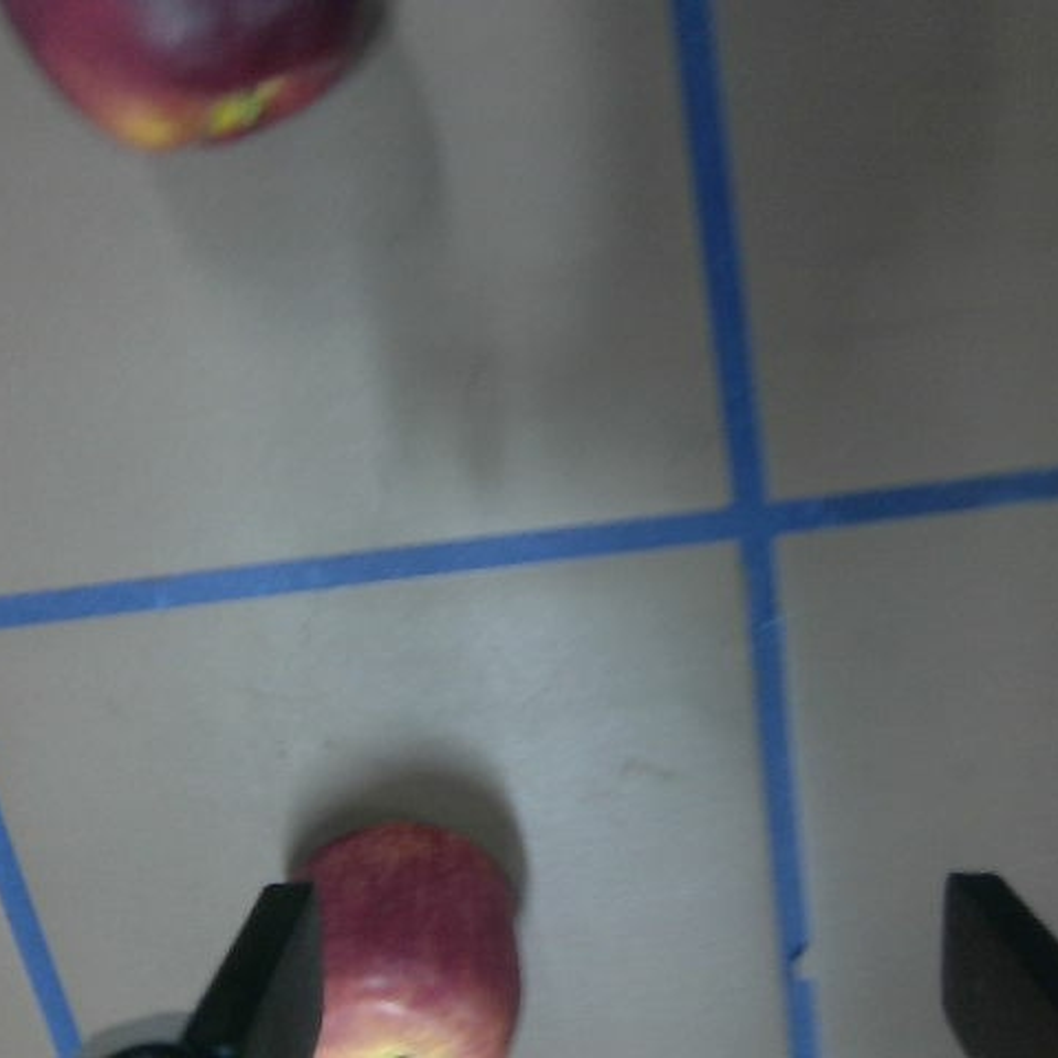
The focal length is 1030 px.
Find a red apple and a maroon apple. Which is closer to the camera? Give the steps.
Red apple: at (413, 937), depth ~ 27.7 cm
Maroon apple: at (188, 56), depth ~ 20.7 cm
Comparison: 20.7 < 27.7
Answer: maroon apple
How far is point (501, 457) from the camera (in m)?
0.295
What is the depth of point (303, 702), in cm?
32.1
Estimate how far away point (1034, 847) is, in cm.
33.3
